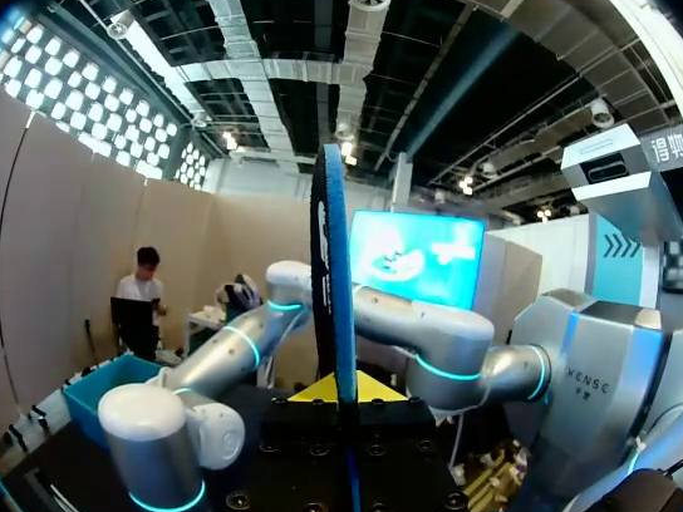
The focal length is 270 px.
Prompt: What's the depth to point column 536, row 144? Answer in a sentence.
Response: Point column 536, row 144 has a depth from the camera of 13.2ft.

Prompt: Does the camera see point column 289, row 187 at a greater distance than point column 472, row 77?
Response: Yes

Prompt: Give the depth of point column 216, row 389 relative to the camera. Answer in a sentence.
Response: Looking through the camera, point column 216, row 389 is about 1.1ft away.

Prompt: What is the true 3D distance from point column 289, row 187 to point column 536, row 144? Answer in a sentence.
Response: A straight line from point column 289, row 187 to point column 536, row 144 would be 20.3ft long.

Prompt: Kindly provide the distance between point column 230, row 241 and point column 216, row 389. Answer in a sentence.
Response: Point column 216, row 389 lies at a distance from point column 230, row 241 of about 8.1ft.

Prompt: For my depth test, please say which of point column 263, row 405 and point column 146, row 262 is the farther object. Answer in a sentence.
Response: Of the two, point column 263, row 405 and point column 146, row 262, the farther is point column 146, row 262.

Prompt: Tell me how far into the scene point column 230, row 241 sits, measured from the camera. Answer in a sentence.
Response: Along the camera's viewing axis, point column 230, row 241 is 8.5ft out.

